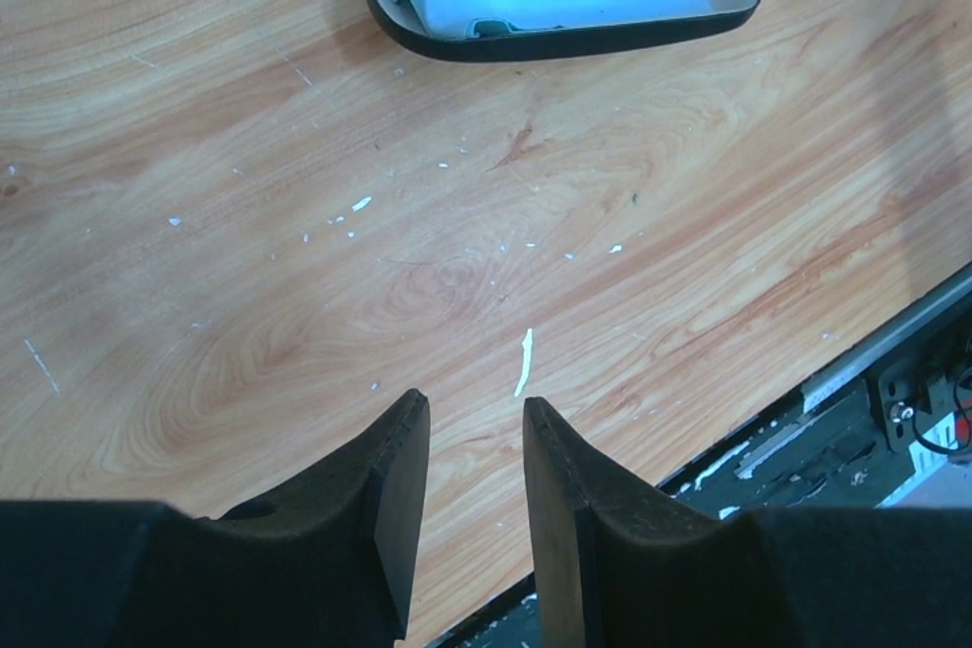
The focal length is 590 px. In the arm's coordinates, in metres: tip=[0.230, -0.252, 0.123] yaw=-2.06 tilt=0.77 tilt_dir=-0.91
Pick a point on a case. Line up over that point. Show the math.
Case: pixel (569, 38)
Going straight down, the gripper lands at: (380, 327)
Gap right in the picture ≈ 0.058 m
Gap up in the picture ≈ 0.109 m
Picture right, in the arm's axes = (cos(yaw), sin(yaw)) = (cos(-2.06), sin(-2.06)) = (-0.470, -0.883)
Picture up, in the arm's axes = (-sin(yaw), cos(yaw)) = (0.883, -0.470)
Move = gap right * picture right + gap up * picture up = 0.058 * (-0.470, -0.883) + 0.109 * (0.883, -0.470) = (0.069, -0.102) m
New position = tip + move = (0.230, -0.252) + (0.069, -0.102) = (0.299, -0.354) m
Length of the move = sqrt(0.069^2 + (-0.102)^2) = 0.123 m
Lined up to begin with (within 0.02 m)? 0.123 >= 0.02, so no
